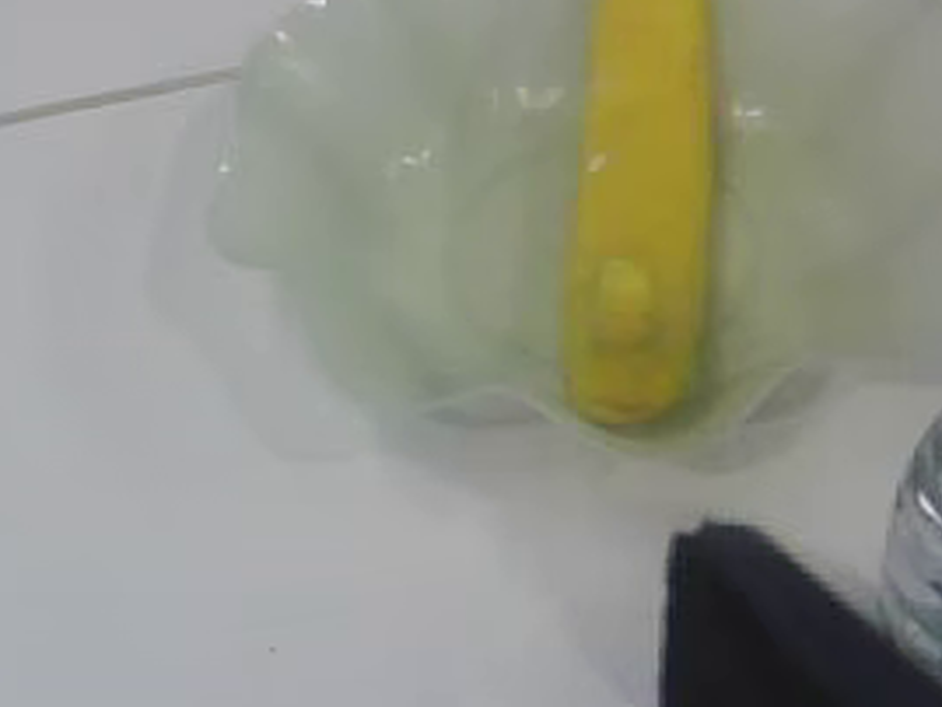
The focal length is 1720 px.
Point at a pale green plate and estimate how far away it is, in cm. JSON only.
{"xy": [400, 159], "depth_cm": 53.9}
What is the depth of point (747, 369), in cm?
47.0
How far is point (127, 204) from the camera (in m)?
0.56
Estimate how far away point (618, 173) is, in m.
0.48
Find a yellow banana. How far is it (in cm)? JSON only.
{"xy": [635, 292], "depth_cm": 38.9}
